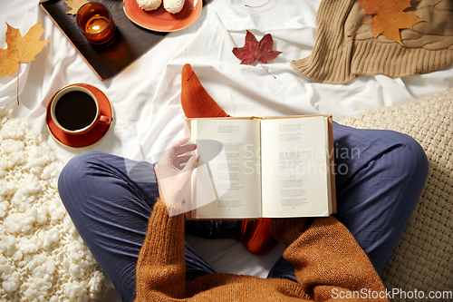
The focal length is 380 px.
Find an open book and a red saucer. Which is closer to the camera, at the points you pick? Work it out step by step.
Open book: at (263, 168), depth ≈ 69.2 cm
Red saucer: at (90, 134), depth ≈ 86.5 cm
Compare the depths: 69.2 < 86.5
Answer: open book
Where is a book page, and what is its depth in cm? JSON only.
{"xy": [295, 167], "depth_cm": 67.9}
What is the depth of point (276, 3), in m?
0.975
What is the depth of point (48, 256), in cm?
76.5
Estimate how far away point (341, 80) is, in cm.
92.0
